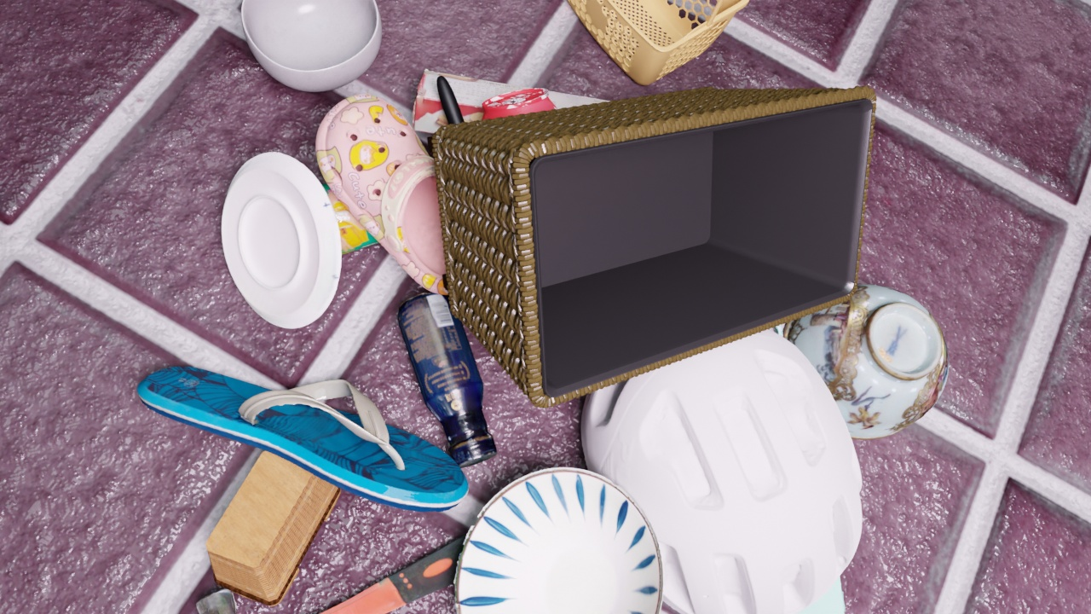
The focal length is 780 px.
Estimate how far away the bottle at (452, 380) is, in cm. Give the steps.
Edges: (419, 294), (478, 463)
Physical size across the line of sight ≈ 16.3 cm
Size in the image = sqrt((478 - 419)^2 + (463 - 294)^2) = 179 px
Depth = focal length * physical size / size in the image = 780 * 16.3 / 179 = 71.0 cm
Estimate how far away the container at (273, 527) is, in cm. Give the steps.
Edges: (300, 467), (231, 590)
Physical size across the line of sight ≈ 11.5 cm
Size in the image = sqrt((300 - 231)^2 + (590 - 467)^2) = 141 px
Depth = focal length * physical size / size in the image = 780 * 11.5 / 141 = 63.6 cm
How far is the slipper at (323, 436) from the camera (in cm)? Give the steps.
Edges: (140, 382), (467, 491)
Physical size across the line of sight ≈ 29.1 cm
Size in the image = sqrt((467 - 140)^2 + (491 - 382)^2) = 345 px
Depth = focal length * physical size / size in the image = 780 * 29.1 / 345 = 65.8 cm
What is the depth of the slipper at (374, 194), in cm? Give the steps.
Edges: (315, 142), (447, 293)
Physical size across the line of sight ≈ 17.4 cm
Size in the image = sqrt((447 - 315)^2 + (293 - 142)^2) = 201 px
Depth = focal length * physical size / size in the image = 780 * 17.4 / 201 = 67.5 cm
